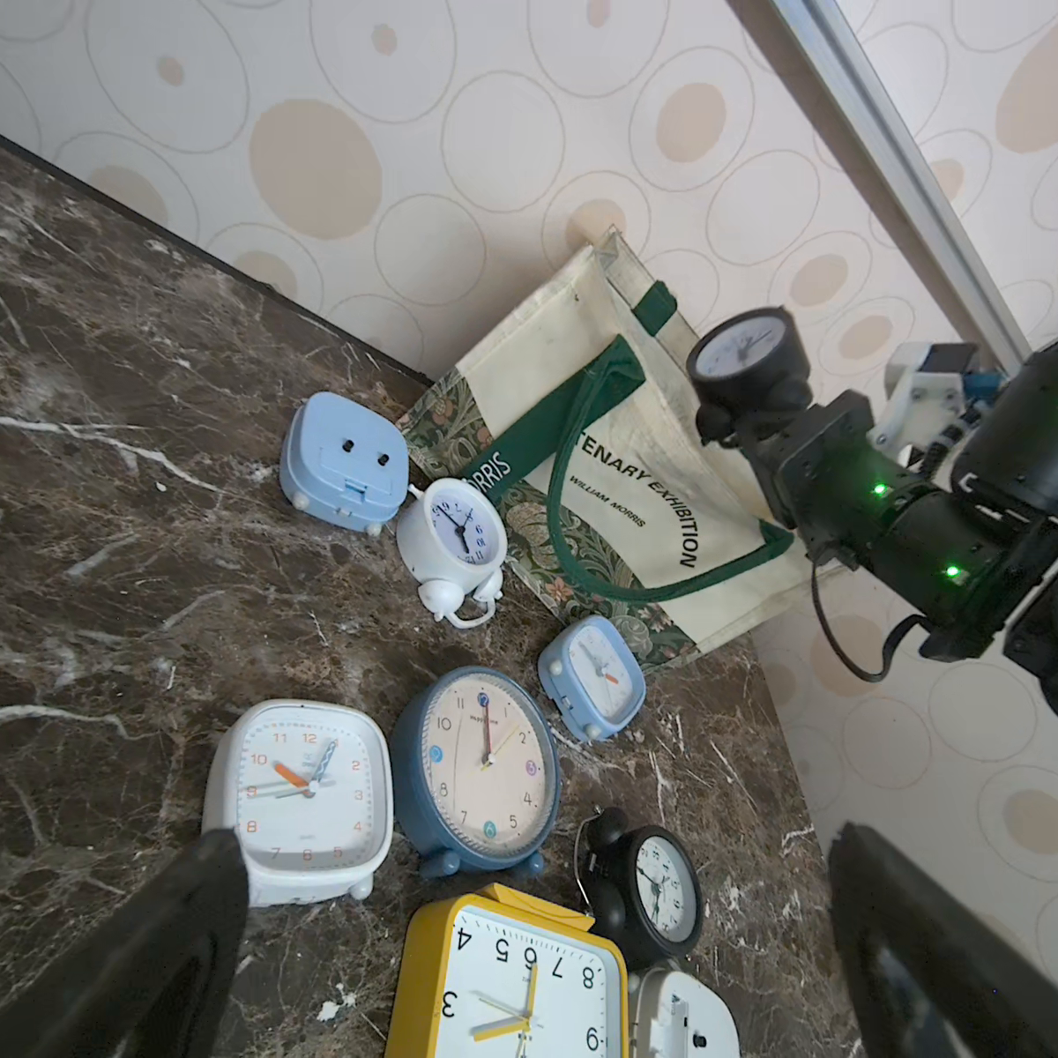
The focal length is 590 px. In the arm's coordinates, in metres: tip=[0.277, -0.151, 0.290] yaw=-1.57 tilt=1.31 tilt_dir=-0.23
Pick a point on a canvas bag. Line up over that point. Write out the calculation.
Canvas bag: at (622, 475)
Going straight down, the gripper lands at: (103, 1021)
Gap right in the picture ≈ 0.183 m
Gap up in the picture ≈ 0.311 m
Picture right, in the arm's axes = (cos(yaw), sin(yaw)) = (cos(-1.57), sin(-1.57)) = (0.001, -1.000)
Picture up, in the arm's axes = (-sin(yaw), cos(yaw)) = (1.000, 0.001)
Move = gap right × picture right + gap up × picture up = 0.183 × (0.001, -1.000) + 0.311 × (1.000, 0.001) = (0.311, -0.183) m
New position = tip + move = (0.277, -0.151) + (0.311, -0.183) = (0.588, -0.334) m
Distance to move = √(0.311² + (-0.183)²) = 0.361 m
Lined up before the move (within 0.02 m)? 0.361 ≥ 0.02, so no
